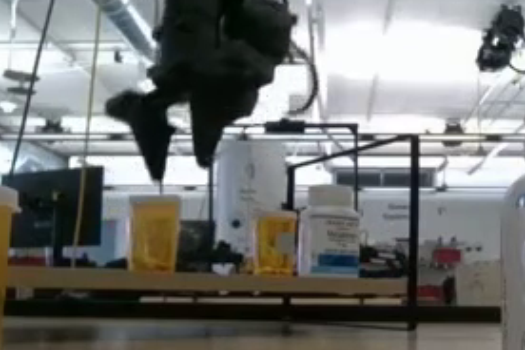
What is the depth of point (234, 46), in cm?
51.9
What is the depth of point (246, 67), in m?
0.532
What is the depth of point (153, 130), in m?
0.598
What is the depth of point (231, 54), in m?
0.516
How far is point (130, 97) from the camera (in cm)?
60.7
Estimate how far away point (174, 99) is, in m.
0.598
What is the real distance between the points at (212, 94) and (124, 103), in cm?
10.6
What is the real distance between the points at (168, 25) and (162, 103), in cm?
7.3
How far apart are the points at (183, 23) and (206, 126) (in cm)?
10.9
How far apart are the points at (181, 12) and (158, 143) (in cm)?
12.5
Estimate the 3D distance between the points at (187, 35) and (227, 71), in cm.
6.9
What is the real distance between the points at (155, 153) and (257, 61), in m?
0.137
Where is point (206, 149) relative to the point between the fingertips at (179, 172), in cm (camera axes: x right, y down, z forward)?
2.8, -1.8, -2.0
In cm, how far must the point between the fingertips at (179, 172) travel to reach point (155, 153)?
4.1
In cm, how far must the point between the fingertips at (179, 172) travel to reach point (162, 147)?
4.9
